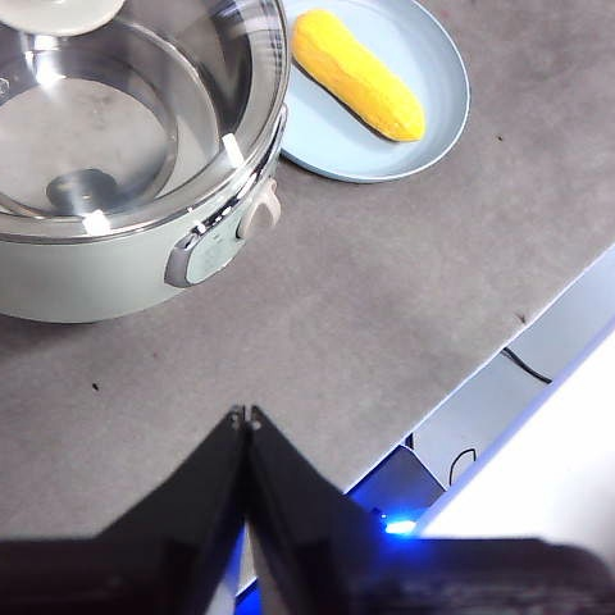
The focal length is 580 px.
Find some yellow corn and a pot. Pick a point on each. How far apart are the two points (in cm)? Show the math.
Yellow corn: at (328, 51), depth: about 45.2 cm
Pot: at (65, 159), depth: about 38.1 cm
Gap across the image: about 20.8 cm
Depth gap = 45.2 - 38.1 = 7.1 cm
Total distance = sqrt(gap across the image^2 + depth gap^2) = sqrt(20.8^2 + 7.1^2) = 22.0 cm
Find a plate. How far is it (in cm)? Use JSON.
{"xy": [328, 141], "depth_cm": 45.4}
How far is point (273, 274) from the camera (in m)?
0.418
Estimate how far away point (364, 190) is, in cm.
45.4
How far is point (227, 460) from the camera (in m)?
0.102
